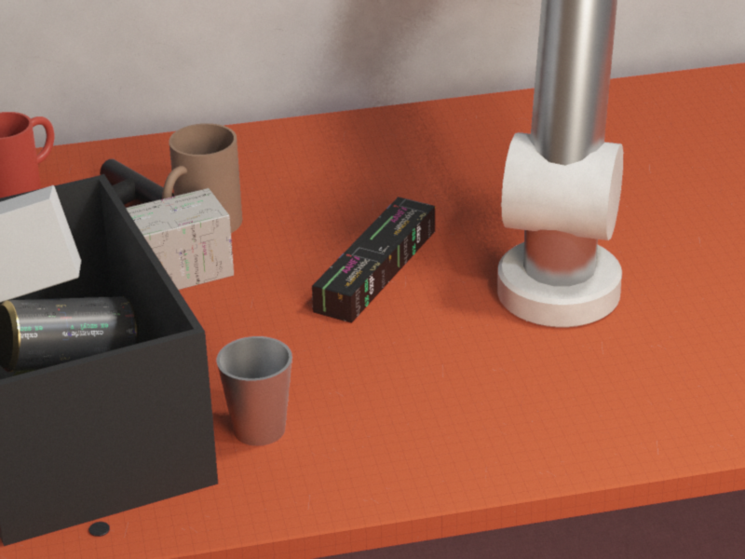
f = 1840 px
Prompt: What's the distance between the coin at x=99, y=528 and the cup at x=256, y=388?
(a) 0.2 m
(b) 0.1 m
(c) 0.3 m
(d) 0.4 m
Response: a

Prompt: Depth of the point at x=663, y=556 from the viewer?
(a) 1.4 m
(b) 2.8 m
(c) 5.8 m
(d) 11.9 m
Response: b

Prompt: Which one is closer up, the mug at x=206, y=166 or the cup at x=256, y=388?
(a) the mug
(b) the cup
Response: b

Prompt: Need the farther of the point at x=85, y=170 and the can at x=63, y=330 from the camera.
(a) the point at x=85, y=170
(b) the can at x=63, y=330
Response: a

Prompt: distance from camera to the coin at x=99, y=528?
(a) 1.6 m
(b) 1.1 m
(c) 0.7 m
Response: a

